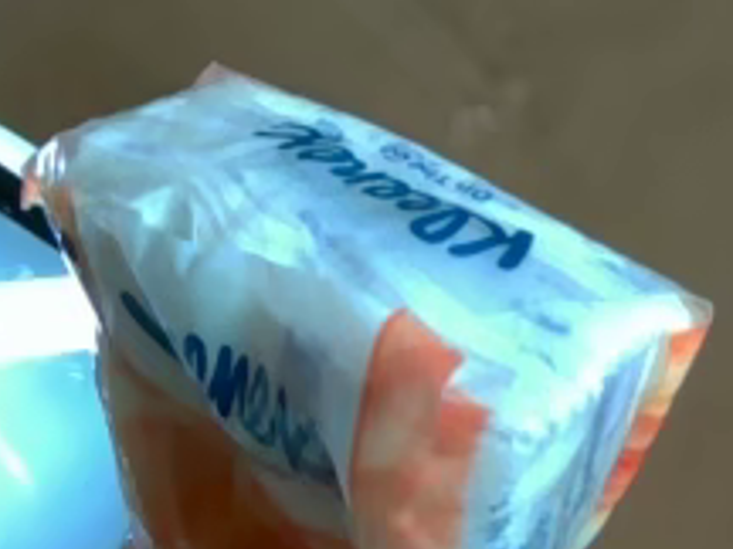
The surface at 93,66 is at a depth of 257 millimeters.
Seen from the camera, the surface at 15,435 lies at a depth of 176 millimeters.
The depth of the surface at 402,428 is 75 millimeters.
The distance between the lens and the surface at 690,445 is 280 millimeters.
